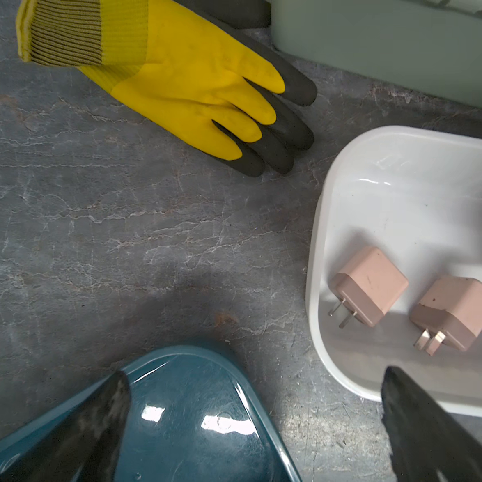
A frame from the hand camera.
finger alignment to the white tub at column 452, row 147: Right 13.1 cm / up 5.8 cm.
fingertips to the white tub at column 452, row 147 along approach axis: 12.3 cm.
